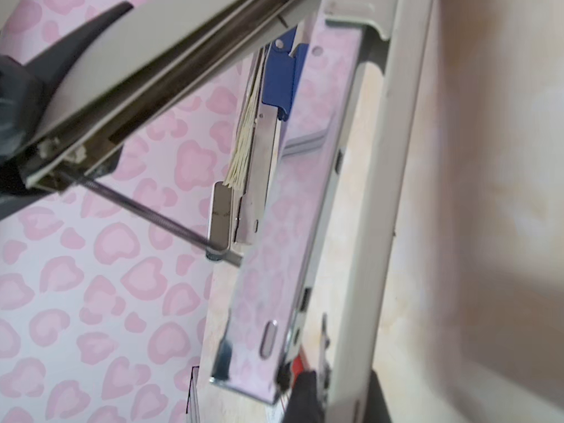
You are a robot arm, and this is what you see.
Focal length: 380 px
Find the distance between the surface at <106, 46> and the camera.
About 0.120 m
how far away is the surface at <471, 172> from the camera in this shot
About 0.096 m
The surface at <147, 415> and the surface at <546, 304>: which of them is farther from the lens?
The surface at <147, 415>
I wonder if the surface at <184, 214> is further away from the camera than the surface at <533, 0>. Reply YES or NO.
YES
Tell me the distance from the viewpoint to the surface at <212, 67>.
About 0.131 m
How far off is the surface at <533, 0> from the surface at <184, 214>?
About 0.725 m
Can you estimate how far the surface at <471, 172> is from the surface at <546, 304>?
About 0.036 m
